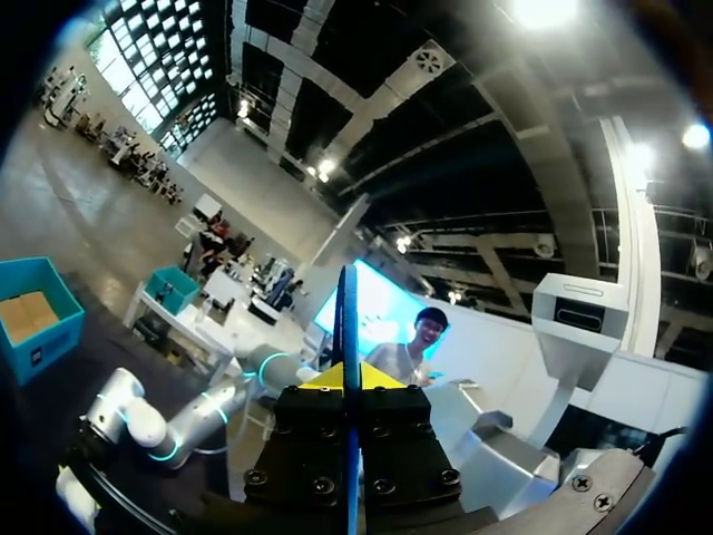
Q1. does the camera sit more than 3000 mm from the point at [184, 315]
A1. no

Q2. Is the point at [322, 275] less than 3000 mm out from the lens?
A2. no

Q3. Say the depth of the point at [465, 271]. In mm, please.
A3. about 6256 mm

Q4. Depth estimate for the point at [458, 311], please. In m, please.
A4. about 2.963 m

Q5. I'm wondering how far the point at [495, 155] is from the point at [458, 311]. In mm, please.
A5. about 2757 mm

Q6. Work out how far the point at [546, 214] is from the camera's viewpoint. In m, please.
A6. about 3.251 m

